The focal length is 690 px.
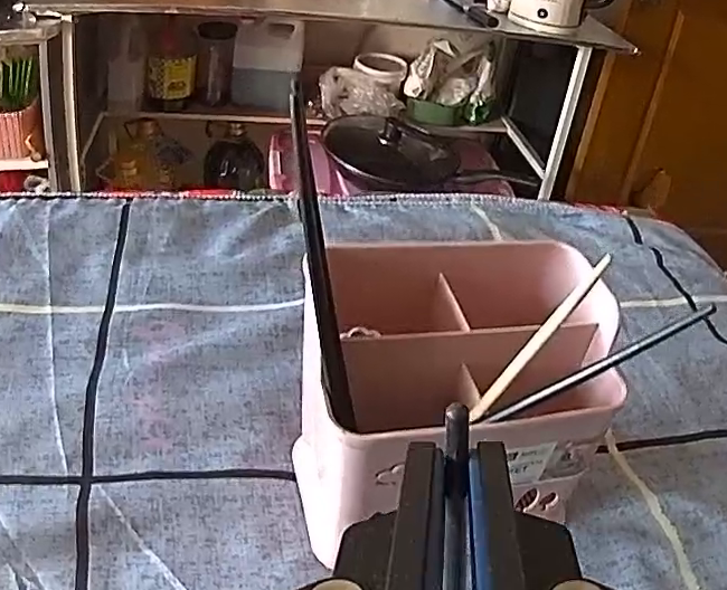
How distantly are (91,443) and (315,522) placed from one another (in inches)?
5.68

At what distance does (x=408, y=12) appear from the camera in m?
1.238

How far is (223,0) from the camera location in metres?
1.156

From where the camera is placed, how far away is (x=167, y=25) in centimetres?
141.5

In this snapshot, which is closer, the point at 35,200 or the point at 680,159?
the point at 35,200

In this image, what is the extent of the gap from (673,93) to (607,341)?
1.385 m

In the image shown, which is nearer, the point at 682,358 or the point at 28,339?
the point at 28,339

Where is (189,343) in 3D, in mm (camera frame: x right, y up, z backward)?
(-120, -33, -463)

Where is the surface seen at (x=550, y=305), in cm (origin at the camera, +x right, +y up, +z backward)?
(10.4, -0.6, -37.3)

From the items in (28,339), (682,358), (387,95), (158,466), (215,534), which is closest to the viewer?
(215,534)

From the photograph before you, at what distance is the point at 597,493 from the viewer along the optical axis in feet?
1.299

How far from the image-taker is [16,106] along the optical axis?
3.797 feet

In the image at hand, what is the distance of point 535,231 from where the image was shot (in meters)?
0.632

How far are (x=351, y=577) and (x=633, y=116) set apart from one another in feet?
5.292

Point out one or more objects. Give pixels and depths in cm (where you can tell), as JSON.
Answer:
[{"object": "pale chopstick", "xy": [546, 333], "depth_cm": 31.6}, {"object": "blue plaid cloth", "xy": [22, 397], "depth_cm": 40.3}, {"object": "pink divided caddy", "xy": [462, 388]}]

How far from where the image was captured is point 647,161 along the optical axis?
5.196ft

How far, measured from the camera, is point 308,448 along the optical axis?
0.383 meters

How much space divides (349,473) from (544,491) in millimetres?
116
